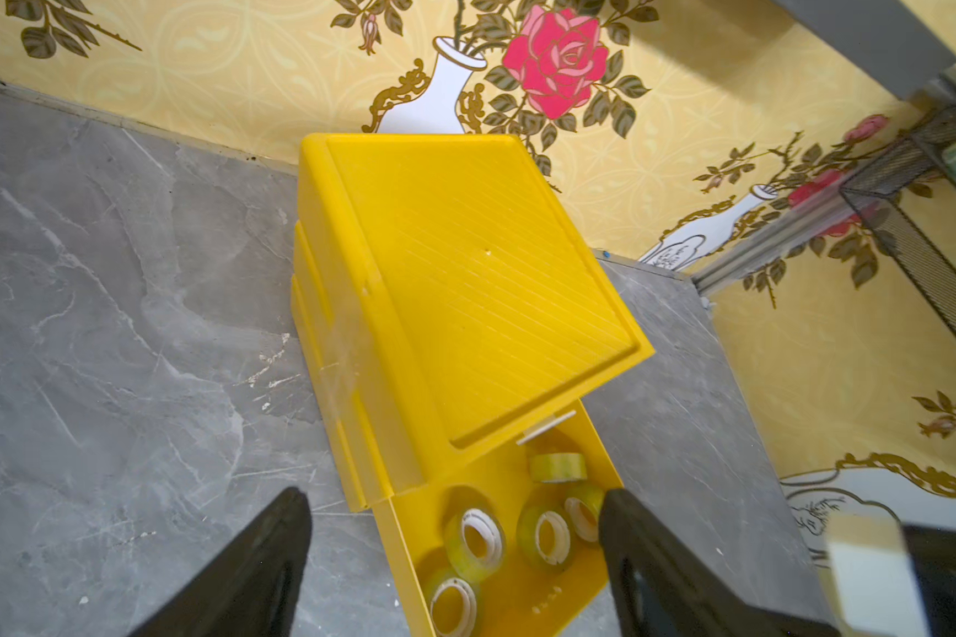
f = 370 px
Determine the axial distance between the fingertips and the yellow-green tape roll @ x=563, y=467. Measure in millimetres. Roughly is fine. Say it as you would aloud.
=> One hundred fifty-nine millimetres.
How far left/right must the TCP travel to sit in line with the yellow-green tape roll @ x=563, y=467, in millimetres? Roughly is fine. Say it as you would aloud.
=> Ninety-seven millimetres right.
